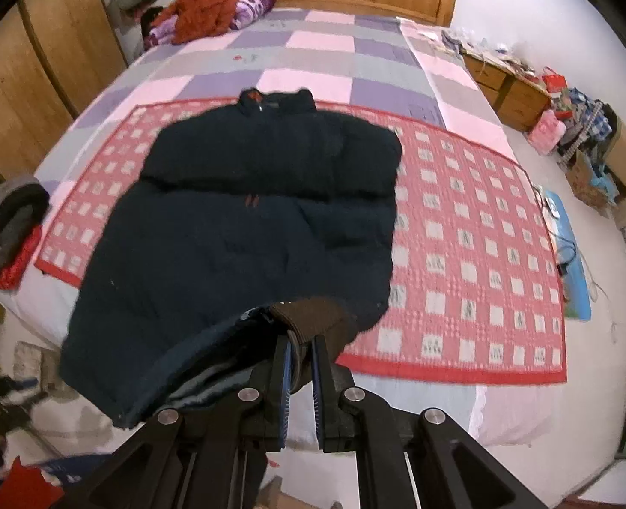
The spot at 523,351 has a depth from the camera of 0.416 m.
The distance from the spot at 378,184 to the spot at 199,275 is 0.364 m.
From the camera, the spot at 439,81 is more distant than the spot at 306,279 by 0.480 m.
Measured from the camera, the farther of the spot at 199,275 and the spot at 437,266 is the spot at 437,266.
In the depth comparison of the spot at 433,126 and the spot at 378,184, the closer one is the spot at 378,184.
